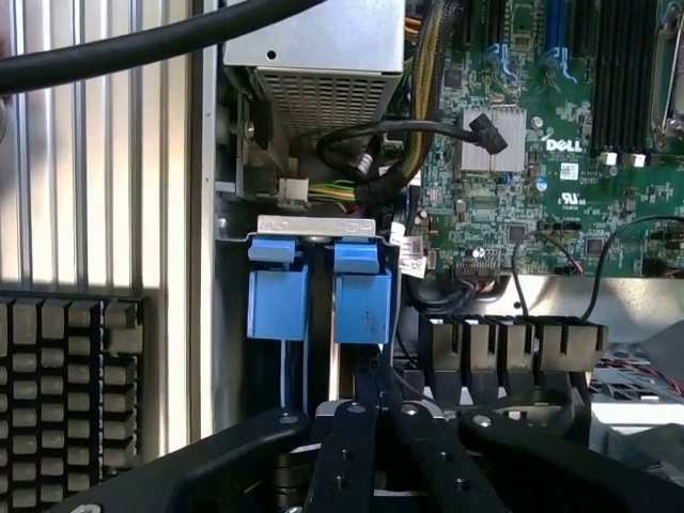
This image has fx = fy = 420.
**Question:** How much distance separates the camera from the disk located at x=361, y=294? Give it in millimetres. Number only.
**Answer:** 160

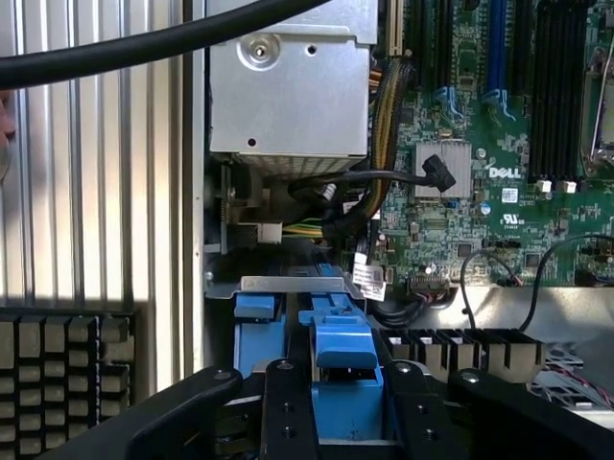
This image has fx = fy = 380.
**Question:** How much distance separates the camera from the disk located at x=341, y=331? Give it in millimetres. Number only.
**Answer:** 117

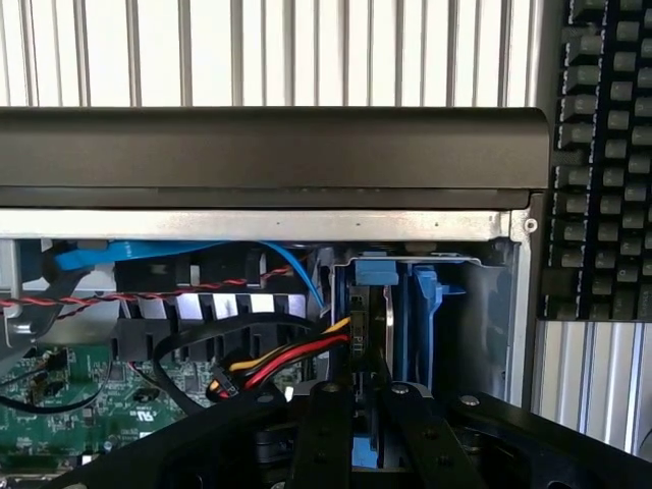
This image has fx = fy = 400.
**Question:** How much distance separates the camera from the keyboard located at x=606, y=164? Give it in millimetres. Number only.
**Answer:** 277

